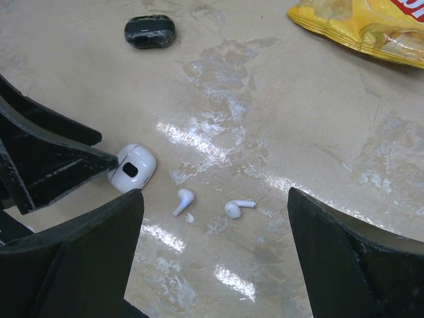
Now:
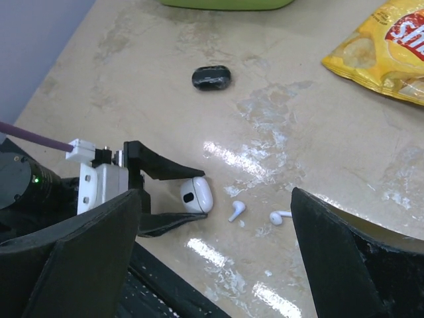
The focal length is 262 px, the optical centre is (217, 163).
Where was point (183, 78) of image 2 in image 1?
[115, 33]
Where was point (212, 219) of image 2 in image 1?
[153, 214]
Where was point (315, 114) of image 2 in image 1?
[279, 78]
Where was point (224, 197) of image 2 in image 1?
[167, 185]
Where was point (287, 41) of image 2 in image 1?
out of view
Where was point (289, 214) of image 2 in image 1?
[249, 205]
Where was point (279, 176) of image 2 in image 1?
[236, 156]
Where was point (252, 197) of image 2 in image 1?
[202, 183]
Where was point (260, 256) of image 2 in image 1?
[213, 259]
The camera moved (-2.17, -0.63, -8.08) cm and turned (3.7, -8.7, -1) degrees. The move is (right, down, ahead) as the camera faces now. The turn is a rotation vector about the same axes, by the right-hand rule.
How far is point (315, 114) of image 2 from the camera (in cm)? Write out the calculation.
In image 1: (279, 78)
Lens distortion: small
Without the rotation = (279, 78) rotated by (-3.7, 8.7, 1) degrees = (323, 94)
Disparity in y = 94 − 114 = -20 px
Pixels from centre = 94 − 163 = -69 px
Depth = (focal length × move down − pixels from centre × move ahead) ÷ disparity = (262 × (-0.63) − (-69) × (-8.08)) ÷ (-20) = (-165.06 − 557.52) ÷ (-20) = -722.58 ÷ (-20) = 36.1 cm
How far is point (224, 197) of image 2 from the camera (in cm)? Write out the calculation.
In image 1: (167, 185)
Lens distortion: small
Without the rotation = (167, 185) rotated by (-3.7, 8.7, 1) degrees = (207, 201)
Disparity in x = 207 − 224 = -17 px
Pixels from centre = 207 − 217 = -10 px
Depth = (focal length × move right − pixels from centre × move ahead) ÷ disparity = (262 × (-2.17) − (-10) × (-8.08)) ÷ (-17) = (-568.54 − 80.8) ÷ (-17) = -649.34 ÷ (-17) = 38.2 cm
